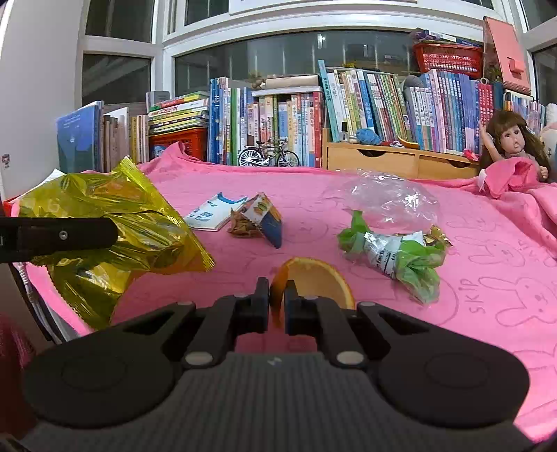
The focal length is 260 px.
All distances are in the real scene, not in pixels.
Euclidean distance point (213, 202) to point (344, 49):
82.5 centimeters.
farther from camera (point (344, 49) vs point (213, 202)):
Point (344, 49).
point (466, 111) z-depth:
52.4 centimeters.
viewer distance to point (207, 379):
4.8 centimeters.
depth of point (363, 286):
21.2 centimeters.
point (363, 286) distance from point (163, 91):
116.2 centimeters.
